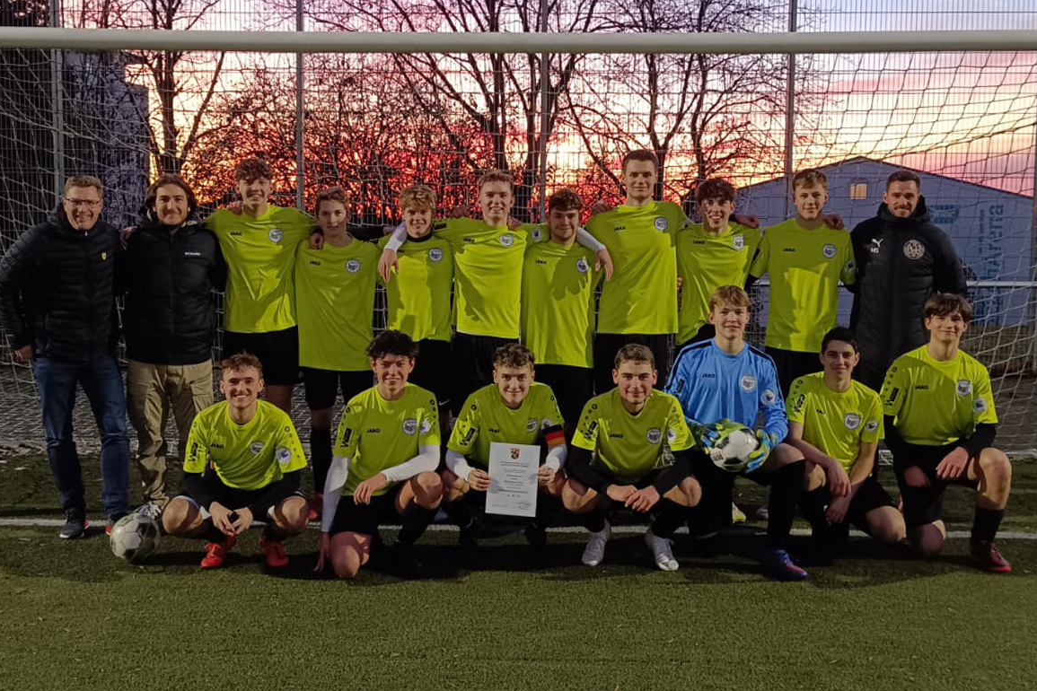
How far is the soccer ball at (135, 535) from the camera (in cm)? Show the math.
Endpoints: (111, 549), (159, 525)
Actual size ≈ 23.1 cm
Size in the image = sqrt((159 - 111)^2 + (549 - 525)^2) = 54 px
Focal length ≈ 770 px
Distance = focal length * actual size / size in the image = 770 * 23.1 / 54 = 329.4 cm
